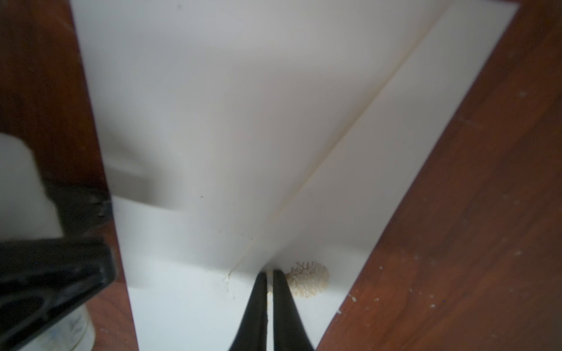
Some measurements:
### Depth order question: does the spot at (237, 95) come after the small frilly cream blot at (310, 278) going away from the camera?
No.

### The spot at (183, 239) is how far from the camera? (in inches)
The camera is 3.4 inches from the spot at (183, 239).

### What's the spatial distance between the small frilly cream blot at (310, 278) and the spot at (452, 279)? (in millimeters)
The distance is about 64 millimeters.

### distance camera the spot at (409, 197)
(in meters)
I'd say 0.073 meters.

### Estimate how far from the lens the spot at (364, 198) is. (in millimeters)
Looks like 73 millimeters.

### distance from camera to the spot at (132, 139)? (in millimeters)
Depth: 69 millimeters.

